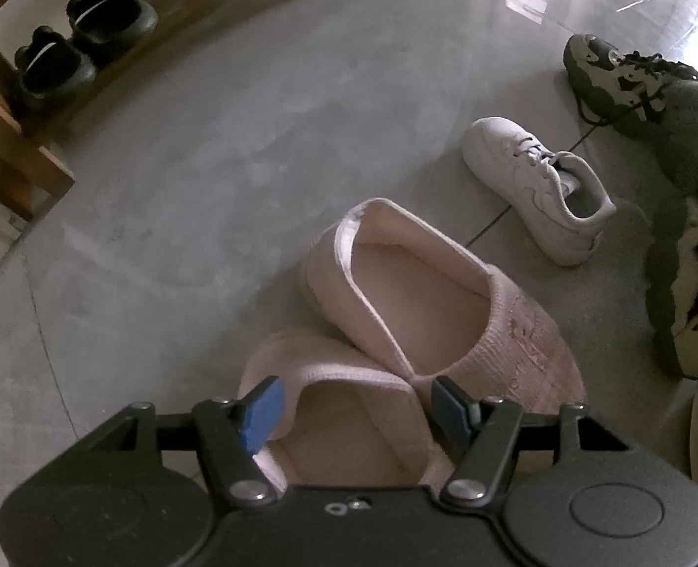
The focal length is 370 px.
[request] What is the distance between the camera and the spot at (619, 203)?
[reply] The spot at (619, 203) sits about 27.5 centimetres away.
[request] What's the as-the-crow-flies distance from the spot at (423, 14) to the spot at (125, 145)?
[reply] It comes to 42.6 centimetres.
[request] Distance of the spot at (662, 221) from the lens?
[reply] 26.2 centimetres.
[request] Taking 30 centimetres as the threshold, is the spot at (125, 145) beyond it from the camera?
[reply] yes
